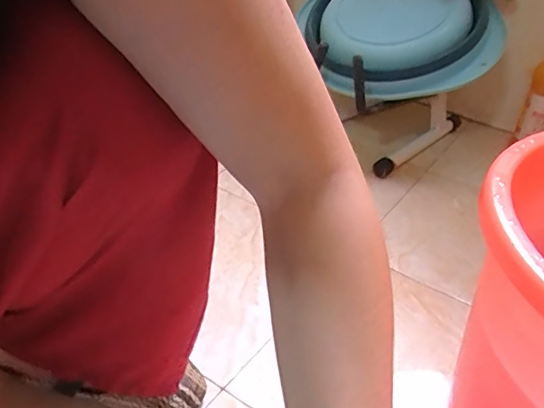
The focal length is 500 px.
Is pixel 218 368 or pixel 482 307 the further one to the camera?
pixel 218 368

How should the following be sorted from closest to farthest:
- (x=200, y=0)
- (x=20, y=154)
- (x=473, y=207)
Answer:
(x=200, y=0), (x=20, y=154), (x=473, y=207)

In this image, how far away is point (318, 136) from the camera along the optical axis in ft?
0.857

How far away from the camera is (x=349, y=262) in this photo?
25.9 cm

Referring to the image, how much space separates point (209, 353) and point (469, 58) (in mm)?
649

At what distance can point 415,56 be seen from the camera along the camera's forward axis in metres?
0.906

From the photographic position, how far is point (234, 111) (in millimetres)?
232

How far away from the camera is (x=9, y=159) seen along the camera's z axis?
0.239 m

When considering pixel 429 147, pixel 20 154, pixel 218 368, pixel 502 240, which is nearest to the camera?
pixel 20 154

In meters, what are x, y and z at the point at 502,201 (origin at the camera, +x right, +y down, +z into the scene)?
(0.159, -0.002, 0.331)

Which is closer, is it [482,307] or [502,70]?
[482,307]

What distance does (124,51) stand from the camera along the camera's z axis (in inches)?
8.59

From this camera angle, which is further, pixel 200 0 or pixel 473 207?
pixel 473 207

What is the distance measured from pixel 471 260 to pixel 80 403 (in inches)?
22.21

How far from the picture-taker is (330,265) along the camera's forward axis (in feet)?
0.847

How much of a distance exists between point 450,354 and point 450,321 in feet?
0.188

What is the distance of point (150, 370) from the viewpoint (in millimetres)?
448

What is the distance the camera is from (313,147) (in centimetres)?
26.0

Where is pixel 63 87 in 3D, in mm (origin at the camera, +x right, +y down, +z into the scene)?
(-89, -50, 226)

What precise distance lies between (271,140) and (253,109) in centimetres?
2.1

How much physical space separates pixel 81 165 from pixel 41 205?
0.029 metres

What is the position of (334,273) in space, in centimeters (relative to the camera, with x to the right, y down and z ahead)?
(3.3, 3.7, 25.7)

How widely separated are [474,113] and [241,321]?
785mm
